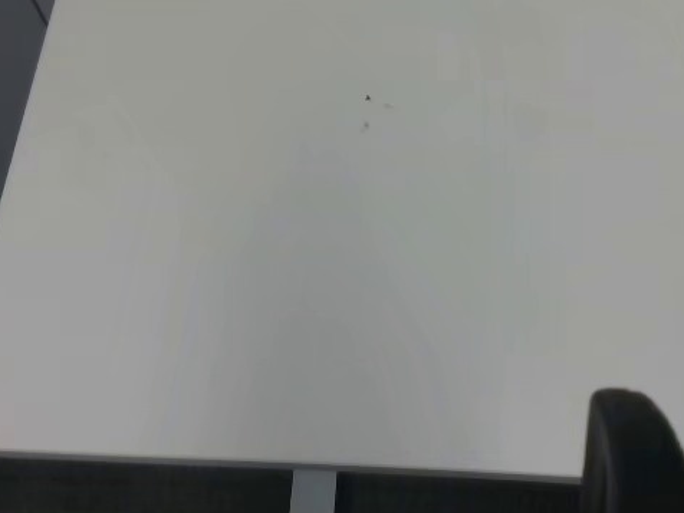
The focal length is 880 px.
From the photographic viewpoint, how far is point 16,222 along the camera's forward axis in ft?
1.763

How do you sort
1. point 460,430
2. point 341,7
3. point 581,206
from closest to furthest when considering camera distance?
point 460,430 < point 581,206 < point 341,7

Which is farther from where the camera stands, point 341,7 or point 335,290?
point 341,7

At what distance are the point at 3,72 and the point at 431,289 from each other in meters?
0.742

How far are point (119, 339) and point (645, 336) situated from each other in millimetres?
290

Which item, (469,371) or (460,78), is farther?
(460,78)

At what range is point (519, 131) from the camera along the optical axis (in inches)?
21.26

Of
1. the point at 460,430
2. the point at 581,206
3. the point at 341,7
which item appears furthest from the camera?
the point at 341,7

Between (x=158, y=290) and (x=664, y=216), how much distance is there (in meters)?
0.296

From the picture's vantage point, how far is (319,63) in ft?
1.882

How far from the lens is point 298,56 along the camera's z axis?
57.7 centimetres

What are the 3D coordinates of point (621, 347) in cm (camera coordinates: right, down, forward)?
(15.3, 5.0, 47.5)

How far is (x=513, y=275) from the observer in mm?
498

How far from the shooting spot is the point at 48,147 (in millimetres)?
559

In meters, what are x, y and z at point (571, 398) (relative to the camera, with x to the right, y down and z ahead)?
(0.122, 0.076, 0.465)

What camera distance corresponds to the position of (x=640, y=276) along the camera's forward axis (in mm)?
492

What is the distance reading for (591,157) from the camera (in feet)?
1.735

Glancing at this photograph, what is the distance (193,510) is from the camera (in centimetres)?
128.9

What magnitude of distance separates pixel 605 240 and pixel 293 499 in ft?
2.849

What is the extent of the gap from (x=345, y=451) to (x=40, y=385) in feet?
0.558

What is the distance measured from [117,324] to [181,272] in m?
0.045

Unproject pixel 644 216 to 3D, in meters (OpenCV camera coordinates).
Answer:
(0.177, -0.024, 0.509)

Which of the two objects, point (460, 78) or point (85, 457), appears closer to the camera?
point (85, 457)
